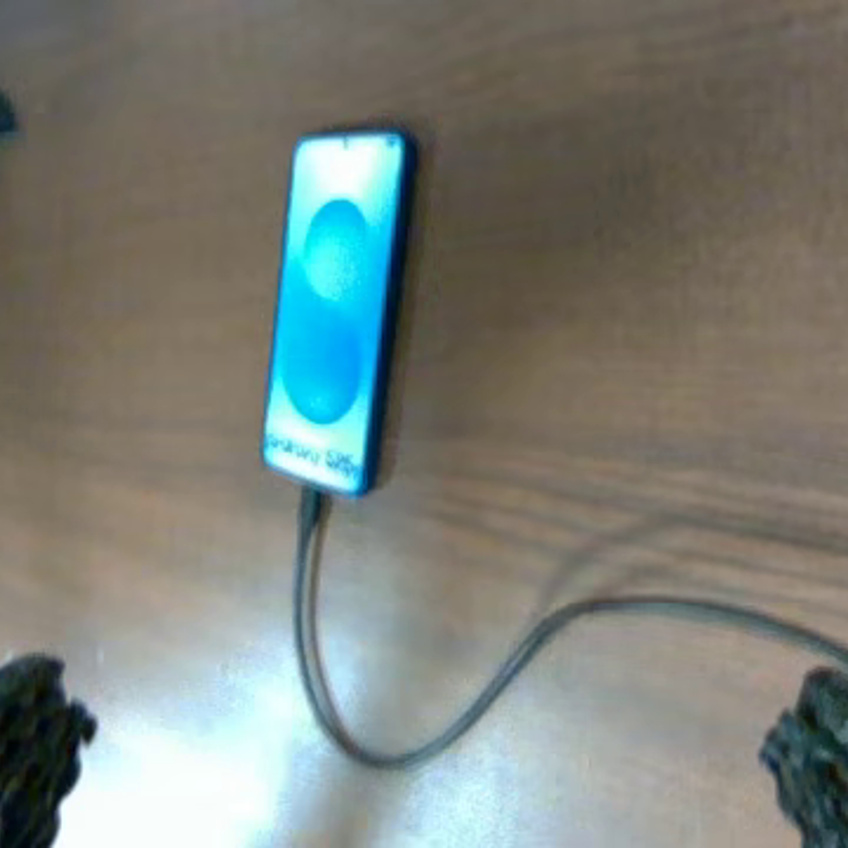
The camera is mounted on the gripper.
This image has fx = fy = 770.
Figure out the distance from the fingertips to the phone at <352, 166>. Answer in centimetres. 28.9
